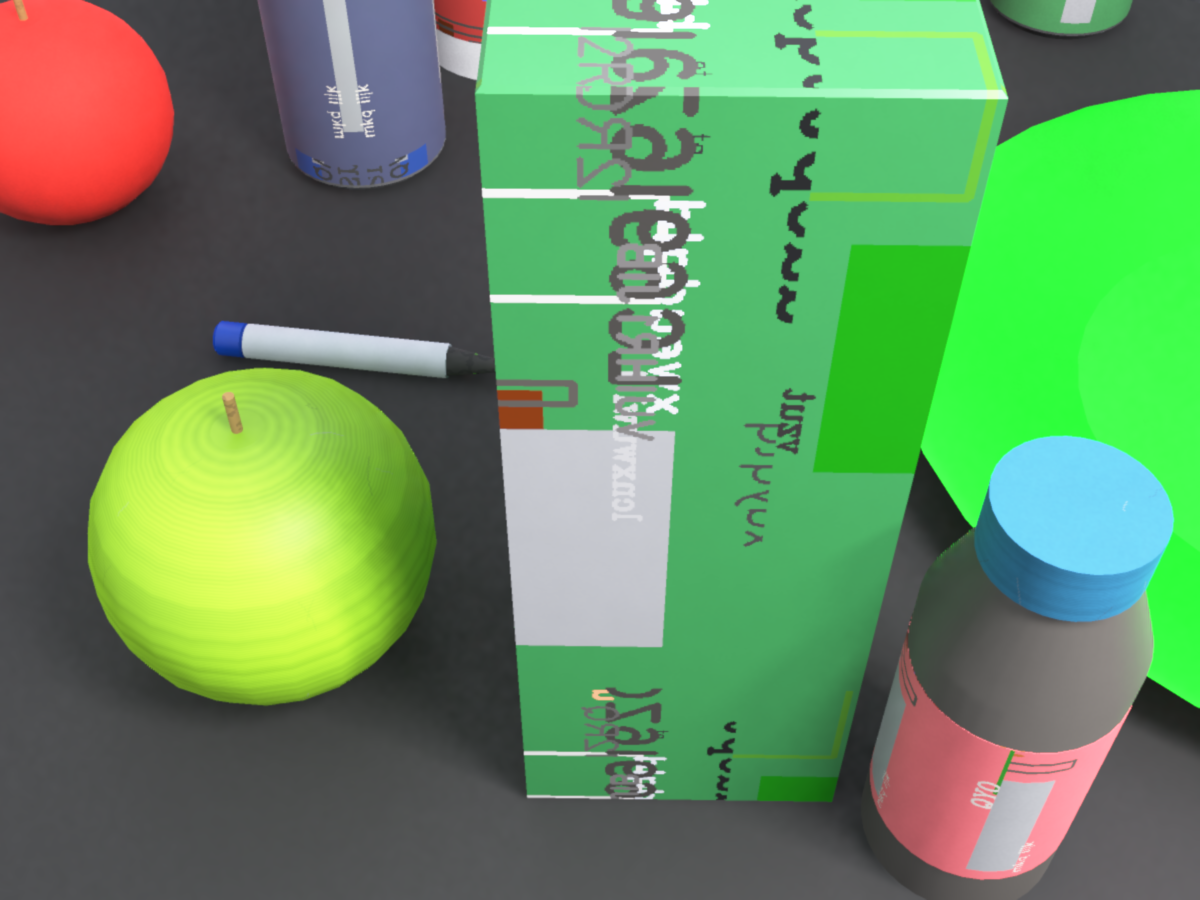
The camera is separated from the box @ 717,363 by 22 cm.
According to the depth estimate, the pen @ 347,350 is 41 cm from the camera.
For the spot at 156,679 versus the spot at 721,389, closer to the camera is the spot at 721,389.
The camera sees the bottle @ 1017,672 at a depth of 25 cm.
